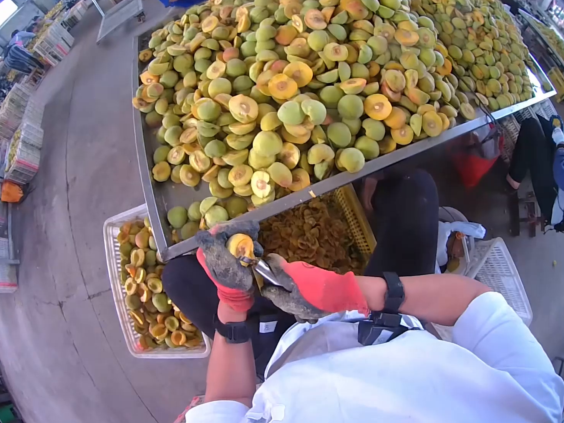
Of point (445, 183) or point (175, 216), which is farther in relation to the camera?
point (445, 183)

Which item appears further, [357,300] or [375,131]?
[375,131]

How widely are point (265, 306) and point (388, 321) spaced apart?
207 millimetres

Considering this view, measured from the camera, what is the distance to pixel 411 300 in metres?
0.26

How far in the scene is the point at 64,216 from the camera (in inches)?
39.96

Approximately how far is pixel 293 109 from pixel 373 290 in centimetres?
36.6

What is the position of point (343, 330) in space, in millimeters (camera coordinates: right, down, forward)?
(98, 188, 333)

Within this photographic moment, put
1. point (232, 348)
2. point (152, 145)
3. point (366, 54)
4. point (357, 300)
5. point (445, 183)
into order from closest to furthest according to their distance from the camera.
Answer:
1. point (357, 300)
2. point (232, 348)
3. point (366, 54)
4. point (152, 145)
5. point (445, 183)

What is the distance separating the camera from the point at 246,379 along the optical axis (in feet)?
1.00

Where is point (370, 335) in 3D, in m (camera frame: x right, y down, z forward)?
(0.111, 0.153, 0.251)

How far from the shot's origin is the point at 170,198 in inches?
22.61

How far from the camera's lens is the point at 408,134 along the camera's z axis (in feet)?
1.59

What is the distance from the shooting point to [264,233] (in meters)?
0.84

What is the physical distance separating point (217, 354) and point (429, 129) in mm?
644

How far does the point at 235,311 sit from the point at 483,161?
44.65 inches

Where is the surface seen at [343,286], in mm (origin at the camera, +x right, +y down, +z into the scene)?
(77, 93, 278)

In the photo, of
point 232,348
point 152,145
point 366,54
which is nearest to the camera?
point 232,348

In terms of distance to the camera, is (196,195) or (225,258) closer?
(225,258)

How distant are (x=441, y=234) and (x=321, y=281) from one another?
48.9 centimetres

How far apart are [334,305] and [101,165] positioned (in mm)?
1382

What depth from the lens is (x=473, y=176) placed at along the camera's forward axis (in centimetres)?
86.3

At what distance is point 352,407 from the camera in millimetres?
171

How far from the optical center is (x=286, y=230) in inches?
32.00
